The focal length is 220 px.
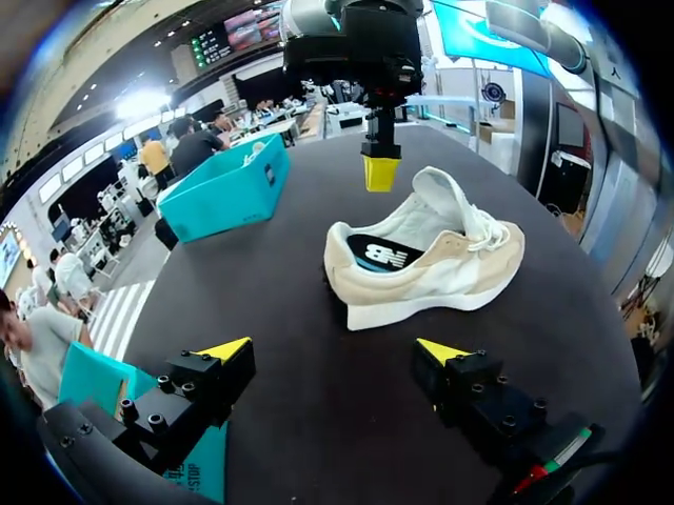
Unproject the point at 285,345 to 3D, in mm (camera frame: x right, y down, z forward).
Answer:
(-62, 112, 265)

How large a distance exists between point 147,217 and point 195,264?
5.511 m

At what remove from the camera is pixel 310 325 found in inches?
11.04

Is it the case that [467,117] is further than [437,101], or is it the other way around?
[467,117]

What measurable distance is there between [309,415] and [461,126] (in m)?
4.620

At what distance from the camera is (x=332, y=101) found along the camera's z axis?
13.561ft

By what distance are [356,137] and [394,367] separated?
92.4 cm

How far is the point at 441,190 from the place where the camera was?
0.663 ft

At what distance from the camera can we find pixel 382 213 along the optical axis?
421 millimetres

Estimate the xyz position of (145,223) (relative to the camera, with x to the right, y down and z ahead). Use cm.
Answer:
(-422.5, -77.1, 361.2)

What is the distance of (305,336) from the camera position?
270 millimetres

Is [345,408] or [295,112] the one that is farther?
[295,112]

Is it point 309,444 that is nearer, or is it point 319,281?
point 309,444

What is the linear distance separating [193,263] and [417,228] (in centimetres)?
47.7

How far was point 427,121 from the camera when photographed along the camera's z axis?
382.9 centimetres

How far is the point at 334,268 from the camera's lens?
21.8 centimetres

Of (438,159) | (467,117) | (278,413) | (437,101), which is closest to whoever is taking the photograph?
(278,413)

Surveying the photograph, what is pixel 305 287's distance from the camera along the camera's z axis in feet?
1.078

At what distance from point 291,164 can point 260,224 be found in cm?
38.1

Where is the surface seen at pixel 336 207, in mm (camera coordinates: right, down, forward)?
(4, -107, 469)

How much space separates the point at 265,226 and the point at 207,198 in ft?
0.521

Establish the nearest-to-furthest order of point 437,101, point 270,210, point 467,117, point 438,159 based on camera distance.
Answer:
point 270,210 → point 438,159 → point 437,101 → point 467,117

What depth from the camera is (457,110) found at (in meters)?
3.080
